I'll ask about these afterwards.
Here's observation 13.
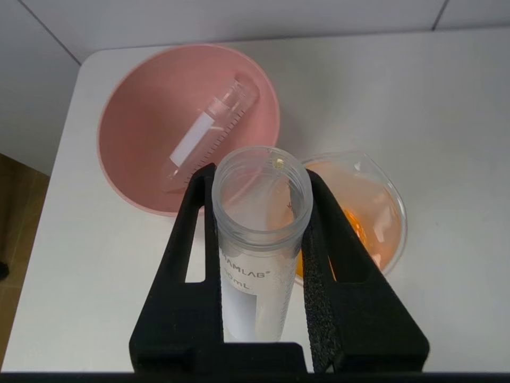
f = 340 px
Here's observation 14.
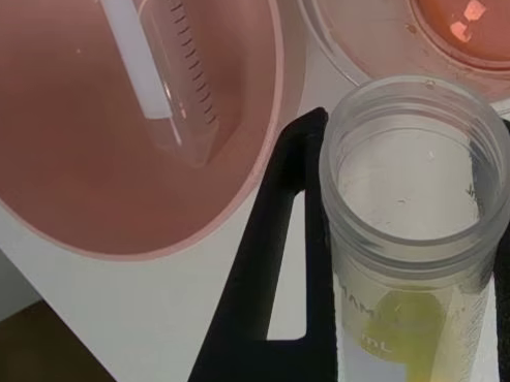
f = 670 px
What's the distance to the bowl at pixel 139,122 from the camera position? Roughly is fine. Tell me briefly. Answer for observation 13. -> Around 309 millimetres.
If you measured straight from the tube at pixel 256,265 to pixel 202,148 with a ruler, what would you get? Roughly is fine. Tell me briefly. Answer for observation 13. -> I'd say 199 millimetres.
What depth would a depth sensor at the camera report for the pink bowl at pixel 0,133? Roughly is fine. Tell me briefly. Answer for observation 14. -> 284 millimetres from the camera.
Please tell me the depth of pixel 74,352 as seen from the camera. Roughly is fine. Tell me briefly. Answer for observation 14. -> 1628 millimetres.
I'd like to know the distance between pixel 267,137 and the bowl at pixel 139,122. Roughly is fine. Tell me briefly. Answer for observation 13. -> It's about 124 millimetres.
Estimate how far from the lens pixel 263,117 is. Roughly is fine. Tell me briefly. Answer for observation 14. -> Depth: 279 millimetres.
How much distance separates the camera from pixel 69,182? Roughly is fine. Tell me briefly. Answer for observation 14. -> About 287 millimetres.
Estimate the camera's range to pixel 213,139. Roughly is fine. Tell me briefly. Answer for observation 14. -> 289 millimetres or so.
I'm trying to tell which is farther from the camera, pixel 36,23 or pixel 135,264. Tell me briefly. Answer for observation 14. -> It would be pixel 135,264.
